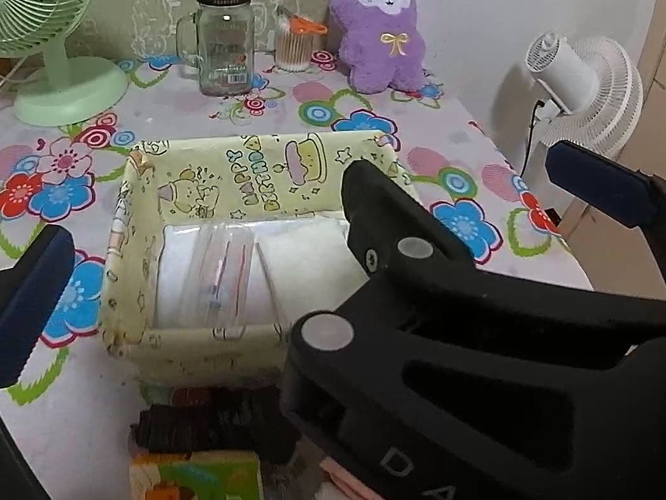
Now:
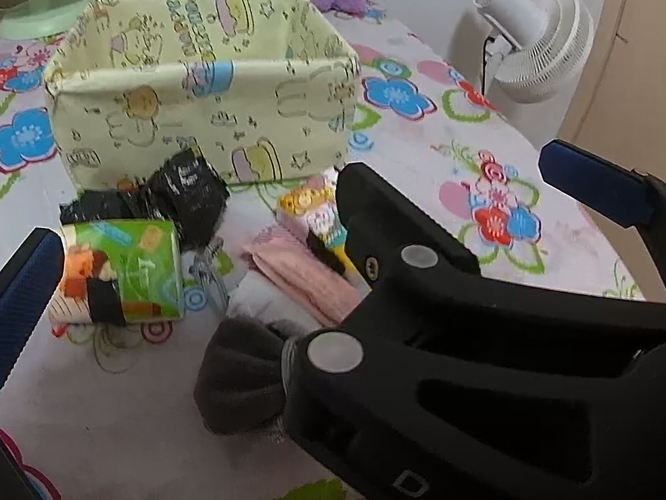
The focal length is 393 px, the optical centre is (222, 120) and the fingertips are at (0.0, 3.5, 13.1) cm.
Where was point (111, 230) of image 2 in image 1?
[197, 472]
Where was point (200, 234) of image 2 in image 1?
[280, 454]
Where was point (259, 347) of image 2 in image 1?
out of view
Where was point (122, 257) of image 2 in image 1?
[210, 493]
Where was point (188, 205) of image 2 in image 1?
[265, 430]
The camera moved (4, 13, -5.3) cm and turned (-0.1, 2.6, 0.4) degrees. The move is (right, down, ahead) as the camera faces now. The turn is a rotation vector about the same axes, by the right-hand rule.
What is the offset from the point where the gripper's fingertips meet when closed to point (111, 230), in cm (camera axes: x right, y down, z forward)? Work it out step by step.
Same point in image 1: (197, 472)
Lens distortion: too large to triangulate
Depth by eye ≈ 20.0 cm
Right of the camera ≈ -6.0 cm
Down from the camera ≈ 6.0 cm
Offset = (right, down, depth) - fingertips = (-6.0, 6.0, 20.0) - (0.0, 3.5, 13.1) = (-6.0, 2.5, 6.9) cm
Would closing now pinch that exact spot? no
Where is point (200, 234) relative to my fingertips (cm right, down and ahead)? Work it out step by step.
Same point in image 1: (280, 454)
Lens distortion: too large to triangulate
Depth by eye ≈ 21.9 cm
Right of the camera ≈ -1.2 cm
Down from the camera ≈ 6.6 cm
Offset = (right, down, depth) - fingertips = (-1.2, 6.6, 21.9) - (0.0, 3.5, 13.1) = (-1.2, 3.1, 8.8) cm
Would closing now pinch that exact spot? no
